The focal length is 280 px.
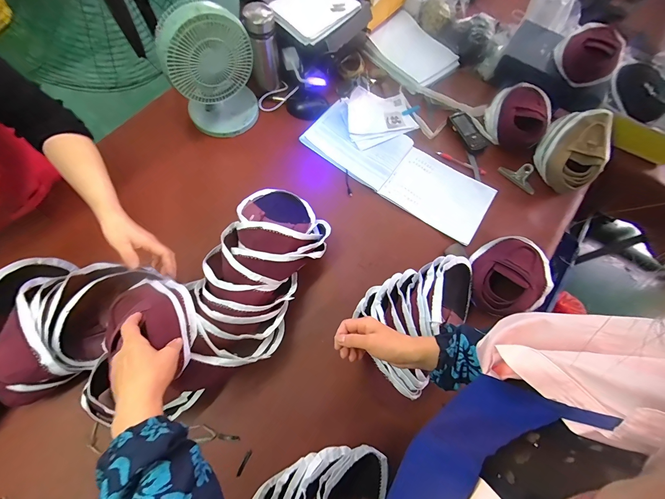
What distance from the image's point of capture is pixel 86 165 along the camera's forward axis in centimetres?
53.7

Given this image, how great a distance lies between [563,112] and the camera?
100.1cm

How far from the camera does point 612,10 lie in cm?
137.4

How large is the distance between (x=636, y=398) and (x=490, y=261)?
0.531m

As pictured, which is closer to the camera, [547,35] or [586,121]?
[586,121]

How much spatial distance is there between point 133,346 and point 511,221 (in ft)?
3.112

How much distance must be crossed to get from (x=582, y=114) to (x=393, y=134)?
54.6cm

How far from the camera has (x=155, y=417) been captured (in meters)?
0.330

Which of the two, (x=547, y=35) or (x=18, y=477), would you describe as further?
(x=547, y=35)

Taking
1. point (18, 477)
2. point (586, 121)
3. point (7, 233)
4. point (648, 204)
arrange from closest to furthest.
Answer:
point (18, 477) < point (7, 233) < point (586, 121) < point (648, 204)

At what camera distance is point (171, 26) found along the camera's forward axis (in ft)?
1.973

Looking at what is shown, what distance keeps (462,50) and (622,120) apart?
22.99 inches

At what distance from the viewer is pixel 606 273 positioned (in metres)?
1.844

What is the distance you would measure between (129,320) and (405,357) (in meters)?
0.429

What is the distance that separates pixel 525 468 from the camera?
0.678 feet

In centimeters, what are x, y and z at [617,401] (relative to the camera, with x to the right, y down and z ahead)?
(20.7, 11.0, 20.7)

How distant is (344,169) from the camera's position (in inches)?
33.68

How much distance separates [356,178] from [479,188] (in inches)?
14.63

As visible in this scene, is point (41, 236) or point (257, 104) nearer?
point (41, 236)

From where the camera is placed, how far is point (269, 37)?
798mm

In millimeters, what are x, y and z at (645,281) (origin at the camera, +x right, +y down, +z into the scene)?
(2009, 203, 1828)

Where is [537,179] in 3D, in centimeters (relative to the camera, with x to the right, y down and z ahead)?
(62.9, -21.4, 87.6)

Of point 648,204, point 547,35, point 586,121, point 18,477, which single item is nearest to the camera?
point 18,477
